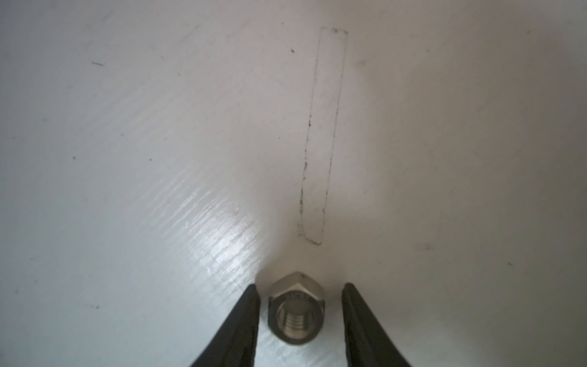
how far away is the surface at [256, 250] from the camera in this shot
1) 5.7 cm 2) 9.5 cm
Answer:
2
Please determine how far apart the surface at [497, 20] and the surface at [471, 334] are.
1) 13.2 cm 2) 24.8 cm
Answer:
1
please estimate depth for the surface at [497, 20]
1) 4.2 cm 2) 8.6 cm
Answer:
2
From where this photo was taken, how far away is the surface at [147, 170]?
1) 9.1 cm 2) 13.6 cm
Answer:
1
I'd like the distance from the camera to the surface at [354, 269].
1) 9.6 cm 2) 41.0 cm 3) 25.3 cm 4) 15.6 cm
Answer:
1
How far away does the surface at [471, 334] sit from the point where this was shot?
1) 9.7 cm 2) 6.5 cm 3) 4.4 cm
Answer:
1
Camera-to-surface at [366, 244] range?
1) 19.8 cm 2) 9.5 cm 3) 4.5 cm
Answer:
2
